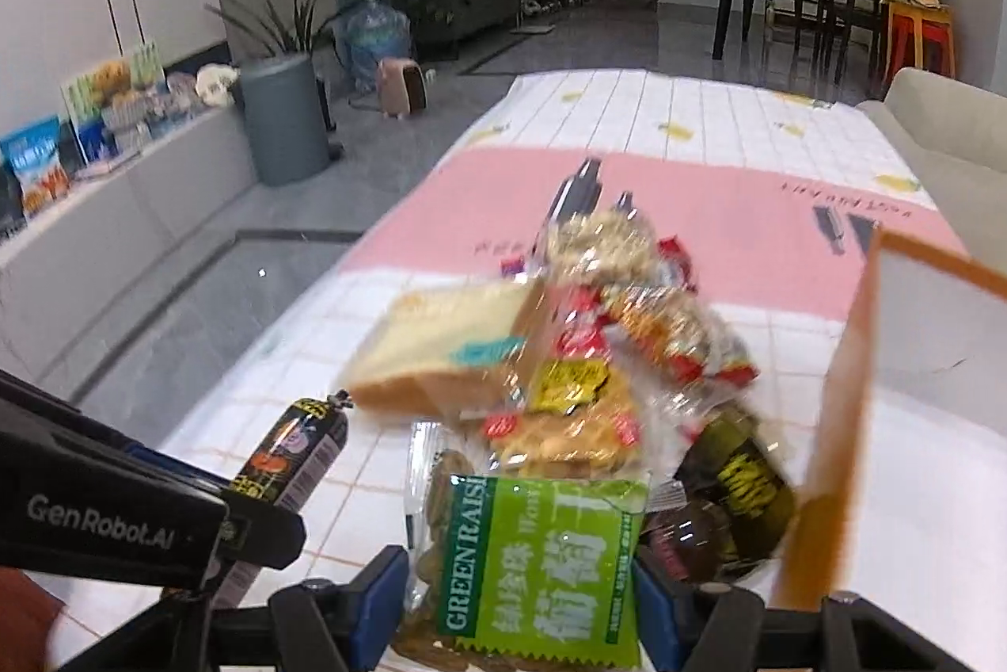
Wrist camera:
The real-world width of the green raisin packet at (551, 582) is close to 1.6 in.
Between the dark packet at (741, 486) and the wrapped bread slice, the one that comes first in depth is the dark packet.
Given the green raisin packet at (551, 582) and the orange box, the farther one from the lens is the orange box.
